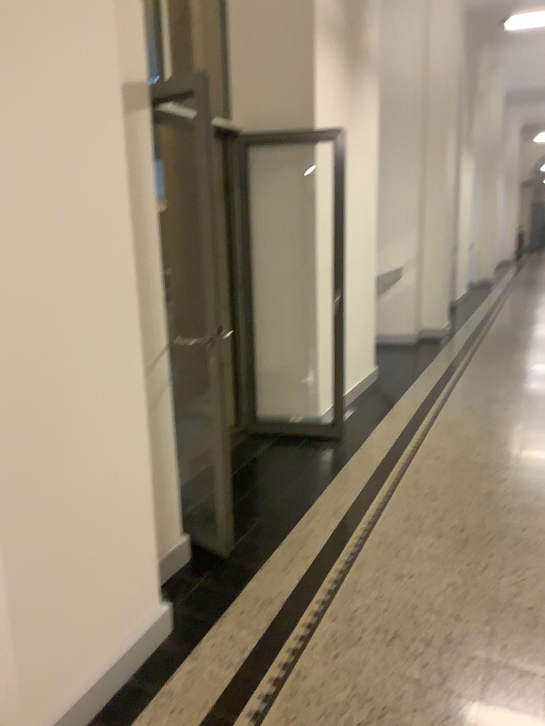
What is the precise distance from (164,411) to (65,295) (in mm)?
840

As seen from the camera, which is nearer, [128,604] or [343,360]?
[128,604]

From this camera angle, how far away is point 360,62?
4355mm

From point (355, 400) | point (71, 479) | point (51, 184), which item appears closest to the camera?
point (51, 184)

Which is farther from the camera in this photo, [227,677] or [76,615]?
[227,677]

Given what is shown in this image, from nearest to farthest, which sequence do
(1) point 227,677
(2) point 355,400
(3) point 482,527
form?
(1) point 227,677, (3) point 482,527, (2) point 355,400

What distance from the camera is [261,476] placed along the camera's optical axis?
3748 mm

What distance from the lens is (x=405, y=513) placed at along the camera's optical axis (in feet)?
10.8

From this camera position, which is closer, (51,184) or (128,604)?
(51,184)

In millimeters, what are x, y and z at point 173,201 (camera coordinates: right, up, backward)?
(-465, 729, -2855)

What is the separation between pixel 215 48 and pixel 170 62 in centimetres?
34

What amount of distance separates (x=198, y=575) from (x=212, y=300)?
1244mm

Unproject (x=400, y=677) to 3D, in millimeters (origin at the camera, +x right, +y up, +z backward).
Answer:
(441, -1104, -2059)

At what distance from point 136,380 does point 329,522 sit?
157 cm

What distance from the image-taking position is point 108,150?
6.14 feet

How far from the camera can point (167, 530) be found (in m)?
2.59

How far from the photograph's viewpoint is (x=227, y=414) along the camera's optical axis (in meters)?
2.73

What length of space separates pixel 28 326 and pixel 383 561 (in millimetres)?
1973

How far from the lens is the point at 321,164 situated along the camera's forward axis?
396 centimetres

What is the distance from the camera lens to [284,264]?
4.29 metres

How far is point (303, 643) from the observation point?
7.36 feet

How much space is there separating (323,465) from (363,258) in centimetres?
174

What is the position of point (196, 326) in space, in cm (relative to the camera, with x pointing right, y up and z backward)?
(-33, 13, -263)
